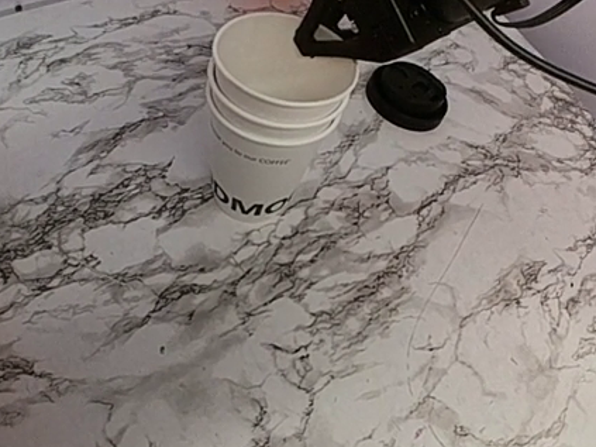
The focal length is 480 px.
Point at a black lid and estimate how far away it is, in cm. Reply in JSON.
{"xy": [405, 92], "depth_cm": 46.0}
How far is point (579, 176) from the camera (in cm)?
54.8
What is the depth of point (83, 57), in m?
0.382
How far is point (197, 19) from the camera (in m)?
0.453
